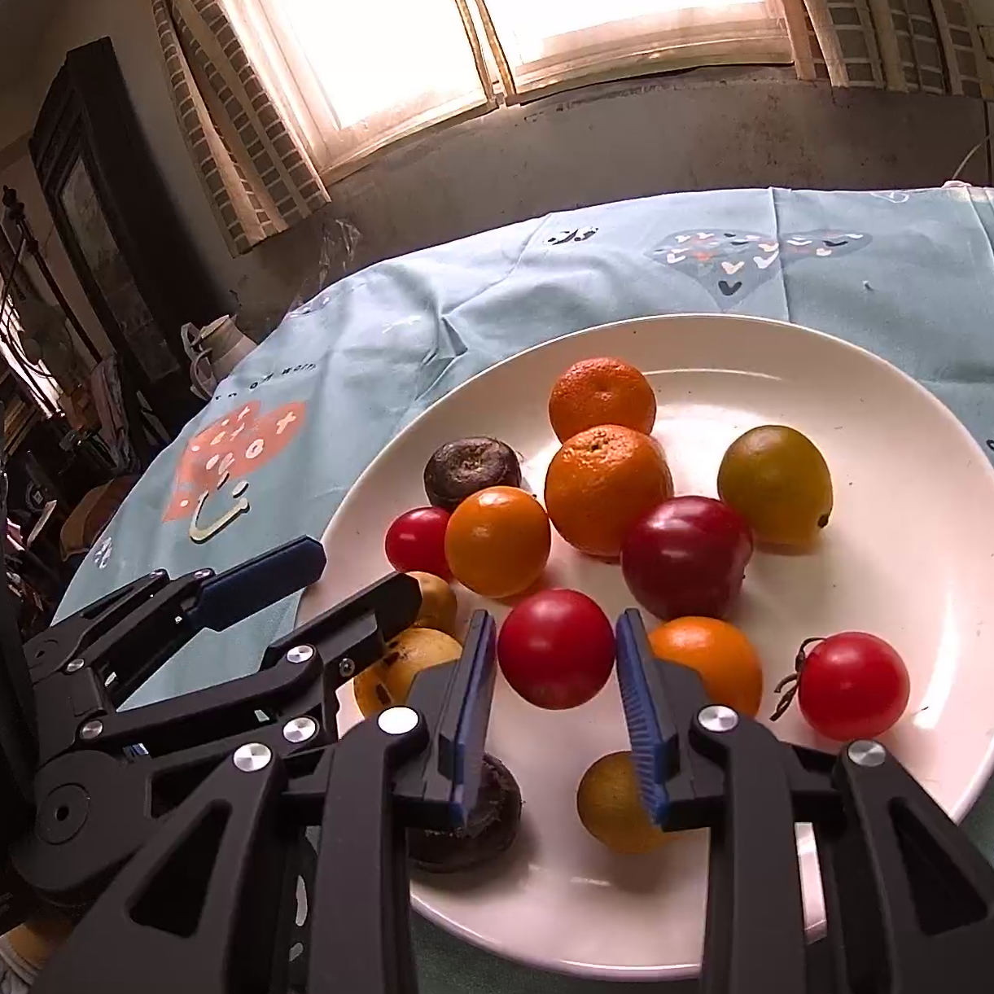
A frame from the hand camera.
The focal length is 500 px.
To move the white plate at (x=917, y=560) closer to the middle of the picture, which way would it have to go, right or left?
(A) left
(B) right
(A)
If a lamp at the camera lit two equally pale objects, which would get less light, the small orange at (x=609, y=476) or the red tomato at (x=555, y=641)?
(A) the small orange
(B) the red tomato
(A)
